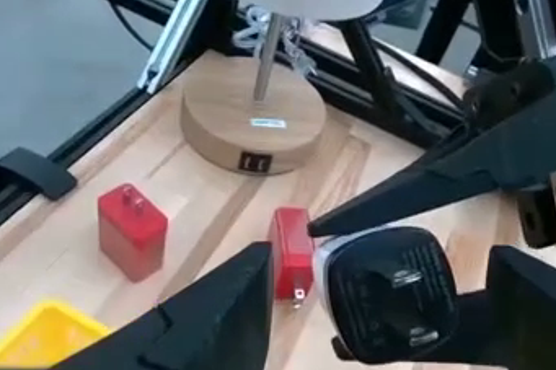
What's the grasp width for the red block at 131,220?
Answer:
6.5 cm
